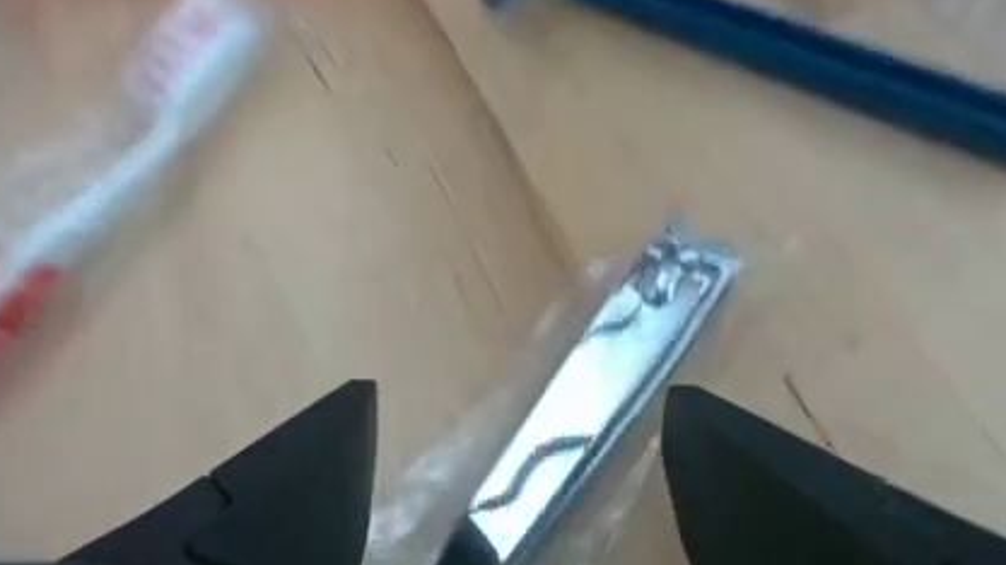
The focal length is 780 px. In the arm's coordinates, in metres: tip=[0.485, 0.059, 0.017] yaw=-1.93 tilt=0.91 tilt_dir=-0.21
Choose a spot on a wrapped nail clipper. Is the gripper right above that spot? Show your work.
Wrapped nail clipper: at (570, 430)
Going straight down, the gripper lands at: (553, 454)
Offset right in the image ≈ 0.003 m
Offset up in the image ≈ 0.003 m
Image right, in the arm's axes = (cos(yaw), sin(yaw)) = (cos(-1.93), sin(-1.93)) = (-0.352, -0.936)
Image up, in the arm's axes = (-sin(yaw), cos(yaw)) = (0.936, -0.352)
Move = offset right × image right + offset up × image up = 0.003 × (-0.352, -0.936) + 0.003 × (0.936, -0.352) = (0.002, -0.004) m
New position = tip + move = (0.485, 0.059) + (0.002, -0.004) = (0.487, 0.055) m
Distance to move = √(0.002² + (-0.004)²) = 0.004 m
Lined up (within 0.02 m)? 0.004 < 0.02, so yes
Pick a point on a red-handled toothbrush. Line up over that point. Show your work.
Red-handled toothbrush: at (34, 252)
Going straight down, the gripper lands at: (553, 454)
Offset right in the image ≈ -0.103 m
Offset up in the image ≈ 0.046 m
Image right, in the arm's axes = (cos(yaw), sin(yaw)) = (cos(-1.93), sin(-1.93)) = (-0.352, -0.936)
Image up, in the arm's axes = (-sin(yaw), cos(yaw)) = (0.936, -0.352)
Move = offset right × image right + offset up × image up = -0.103 × (-0.352, -0.936) + 0.046 × (0.936, -0.352) = (0.079, 0.080) m
New position = tip + move = (0.485, 0.059) + (0.079, 0.080) = (0.564, 0.139) m
Distance to move = √(0.079² + 0.080²) = 0.112 m
Lined up already (within 0.02 m)? 0.112 ≥ 0.02, so no
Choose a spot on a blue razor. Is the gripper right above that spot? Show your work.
Blue razor: at (785, 44)
Going straight down, the gripper lands at: (553, 454)
Offset right in the image ≈ 0.051 m
Offset up in the image ≈ 0.079 m
Image right, in the arm's axes = (cos(yaw), sin(yaw)) = (cos(-1.93), sin(-1.93)) = (-0.352, -0.936)
Image up, in the arm's axes = (-sin(yaw), cos(yaw)) = (0.936, -0.352)
Move = offset right × image right + offset up × image up = 0.051 × (-0.352, -0.936) + 0.079 × (0.936, -0.352) = (0.056, -0.076) m
New position = tip + move = (0.485, 0.059) + (0.056, -0.076) = (0.541, -0.017) m
Distance to move = √(0.056² + (-0.076)²) = 0.094 m
Lined up (within 0.02 m)? 0.094 ≥ 0.02, so no
